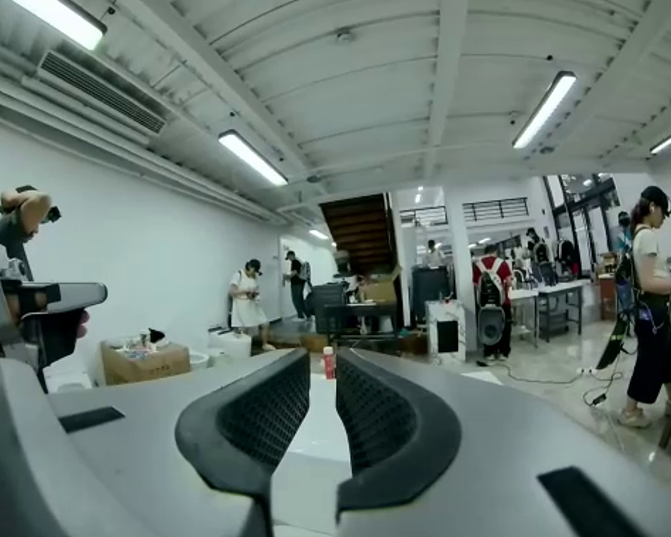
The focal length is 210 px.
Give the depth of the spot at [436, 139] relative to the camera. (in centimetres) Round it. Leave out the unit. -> 205
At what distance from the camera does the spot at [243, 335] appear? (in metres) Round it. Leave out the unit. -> 2.86
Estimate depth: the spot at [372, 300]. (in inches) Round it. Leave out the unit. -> 126
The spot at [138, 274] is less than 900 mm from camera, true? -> no
